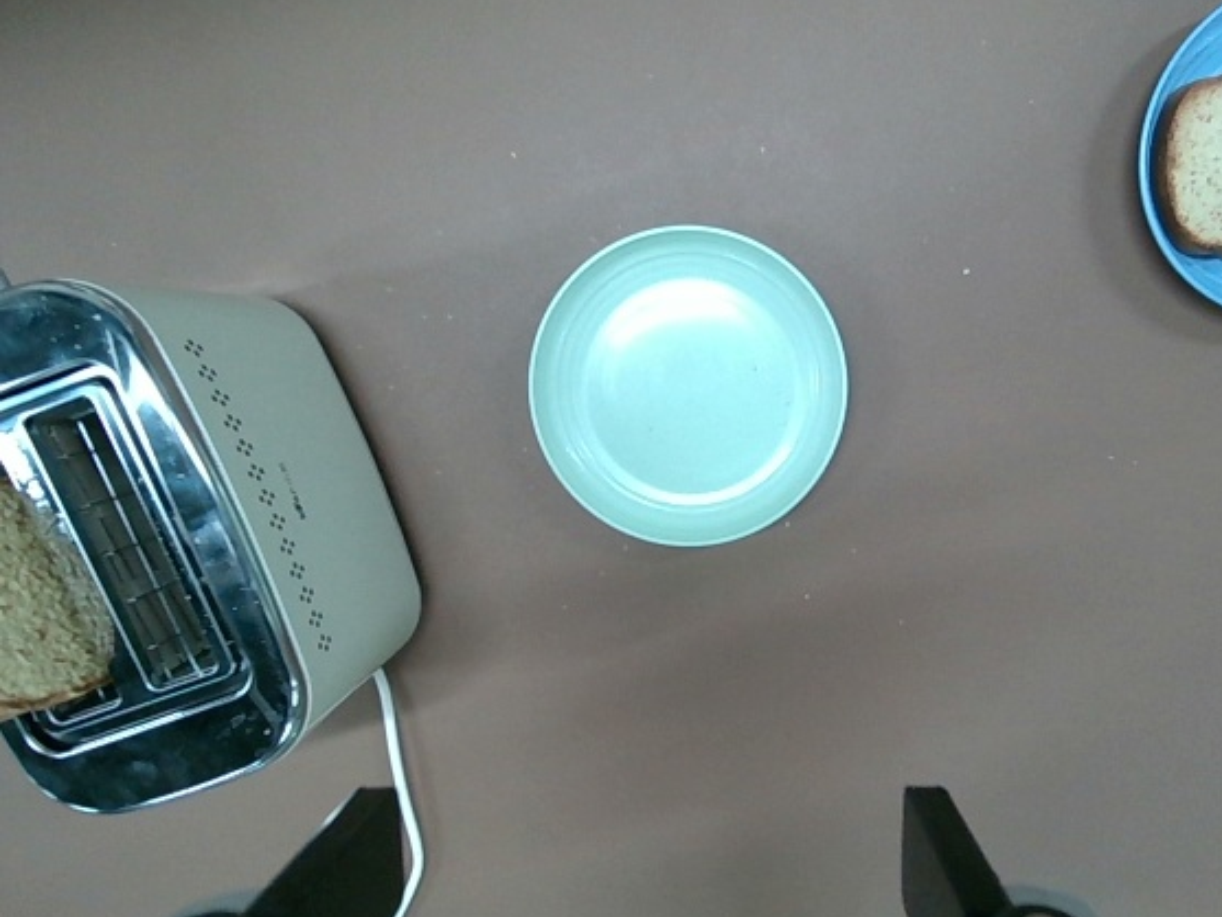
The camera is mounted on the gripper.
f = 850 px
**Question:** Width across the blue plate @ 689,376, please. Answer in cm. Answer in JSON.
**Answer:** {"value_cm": 19.8}

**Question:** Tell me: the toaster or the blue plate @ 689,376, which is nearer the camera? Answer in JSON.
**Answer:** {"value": "toaster"}

